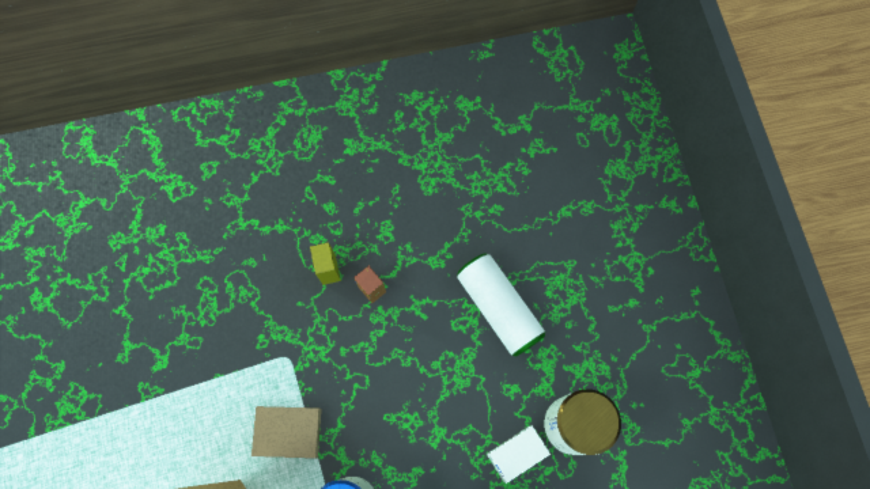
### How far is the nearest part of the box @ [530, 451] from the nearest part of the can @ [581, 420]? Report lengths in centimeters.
Approximately 1.2 cm.

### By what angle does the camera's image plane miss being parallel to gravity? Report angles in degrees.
Approximately 74 degrees.

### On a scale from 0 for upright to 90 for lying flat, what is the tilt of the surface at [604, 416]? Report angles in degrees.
Approximately 90 degrees.

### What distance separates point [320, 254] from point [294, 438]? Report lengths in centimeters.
Approximately 23.4 cm.

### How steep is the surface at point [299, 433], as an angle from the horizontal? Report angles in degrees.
Approximately 0 degrees.

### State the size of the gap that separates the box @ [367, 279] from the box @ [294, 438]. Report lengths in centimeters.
Approximately 15.3 cm.

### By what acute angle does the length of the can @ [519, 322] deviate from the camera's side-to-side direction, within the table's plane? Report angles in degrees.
Approximately 56 degrees.

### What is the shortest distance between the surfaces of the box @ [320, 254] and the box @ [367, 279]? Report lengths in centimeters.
Approximately 2.5 cm.

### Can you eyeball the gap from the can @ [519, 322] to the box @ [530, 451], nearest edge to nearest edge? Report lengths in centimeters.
Approximately 8.8 cm.

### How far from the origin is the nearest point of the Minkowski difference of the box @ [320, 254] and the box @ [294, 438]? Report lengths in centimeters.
Approximately 16.5 cm.

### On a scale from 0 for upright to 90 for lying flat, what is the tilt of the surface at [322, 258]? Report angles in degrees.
Approximately 89 degrees.

